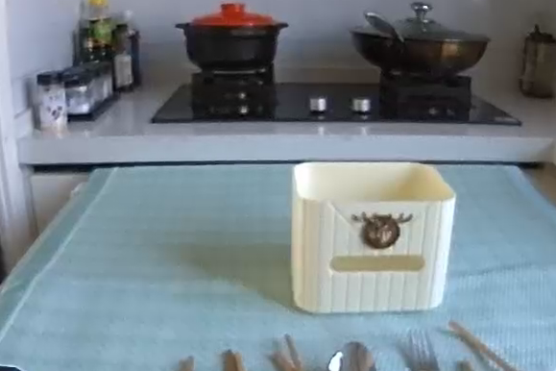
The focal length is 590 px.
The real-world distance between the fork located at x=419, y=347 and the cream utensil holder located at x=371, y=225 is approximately thirteen centimetres.
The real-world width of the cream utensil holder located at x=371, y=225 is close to sixteen centimetres.
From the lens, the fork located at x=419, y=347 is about fifty-five centimetres away.
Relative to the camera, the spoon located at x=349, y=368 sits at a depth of forty-nine centimetres.
